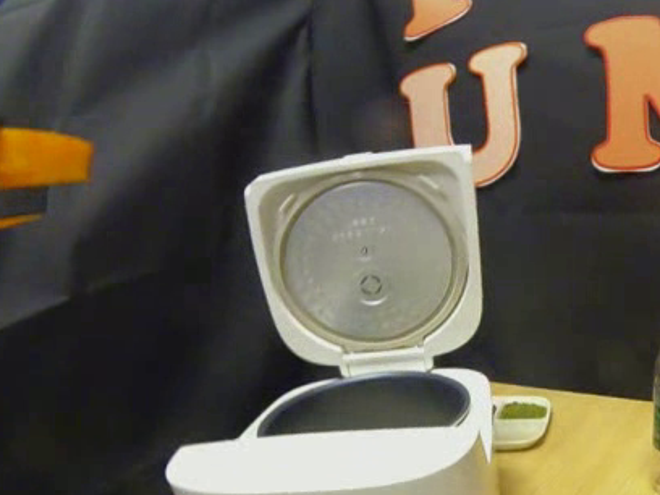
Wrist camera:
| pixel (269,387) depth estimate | 1.09 m |
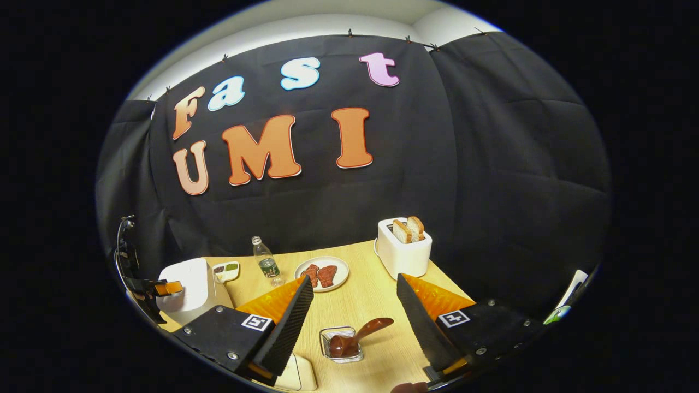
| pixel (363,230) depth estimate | 0.84 m |
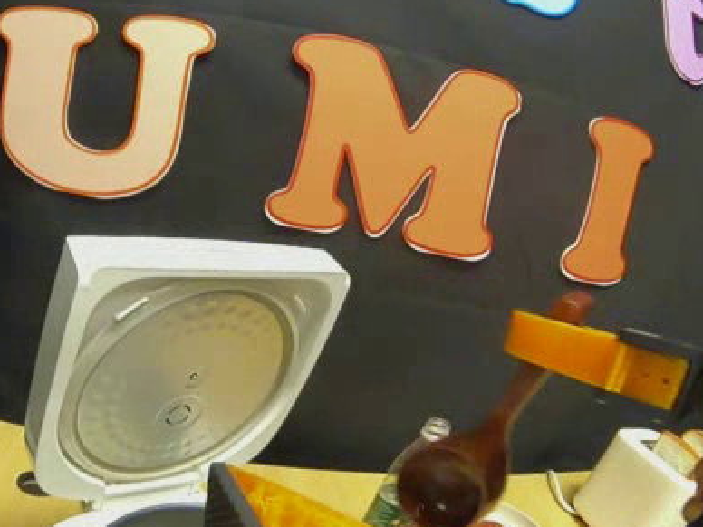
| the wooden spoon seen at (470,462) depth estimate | 0.37 m |
